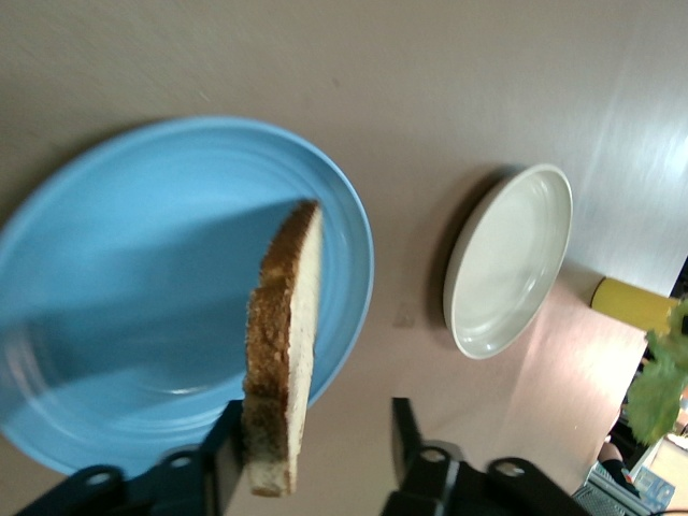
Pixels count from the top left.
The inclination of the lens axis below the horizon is 46 degrees.
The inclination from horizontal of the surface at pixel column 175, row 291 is 2 degrees.
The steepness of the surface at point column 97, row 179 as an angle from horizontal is 39 degrees.
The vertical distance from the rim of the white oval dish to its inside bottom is 0.021 metres.
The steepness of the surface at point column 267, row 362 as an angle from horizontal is 41 degrees.
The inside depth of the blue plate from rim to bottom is 0.019 metres.
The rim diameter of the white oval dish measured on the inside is 0.186 metres.
